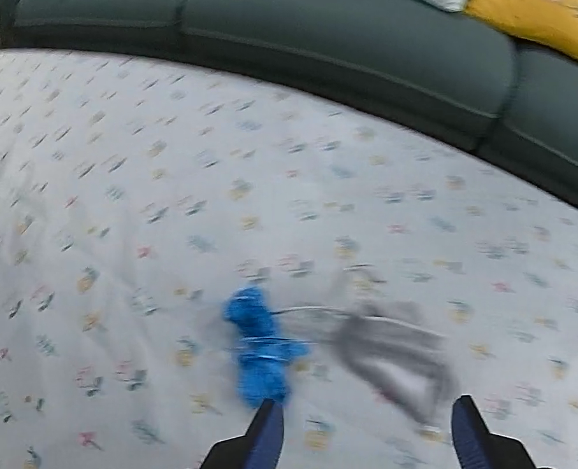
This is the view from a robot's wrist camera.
Q: So how far away from us is the spot at (39, 378) in this picture, in inches?
A: Approximately 8.5 inches.
Q: So how far away from us is the spot at (333, 387) in this picture, in inches?
A: Approximately 9.0 inches.
Q: So how far away from us is the spot at (327, 380) in this picture, in inches?
A: Approximately 9.1 inches.
Q: So how far away from us is the spot at (505, 259) in this picture, in inches?
A: Approximately 11.6 inches.
Q: So how far away from us is the spot at (109, 384) in this picture, in inches?
A: Approximately 8.6 inches.
